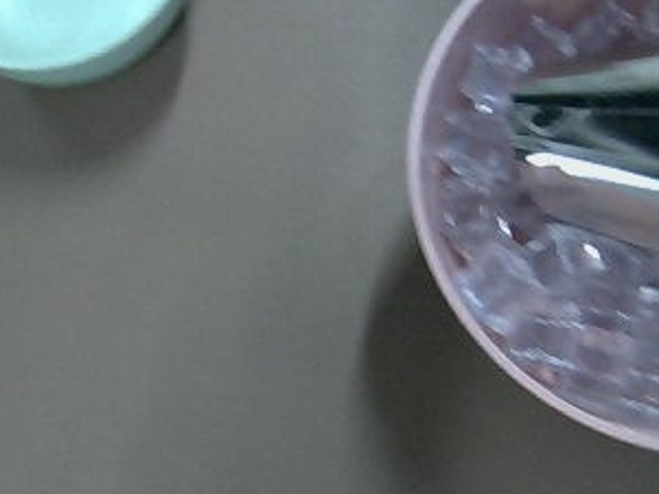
At what distance from the camera does the spot at pixel (292, 95) appear?
[1] 22 centimetres
[2] 101 centimetres
[3] 47 centimetres
3
Which is the more faraway one, the spot at pixel (60, 31) or the spot at pixel (447, 280)?
[1] the spot at pixel (447, 280)
[2] the spot at pixel (60, 31)
2
Next, the distance between the spot at pixel (49, 315) and the spot at pixel (292, 95).
[1] 15 centimetres
[2] 28 centimetres
1
Give the depth of the spot at pixel (49, 315) relative to the camera.
[1] 94 centimetres
[2] 45 centimetres
2
please estimate depth for the spot at pixel (386, 320)
[1] 66 centimetres
[2] 44 centimetres
2
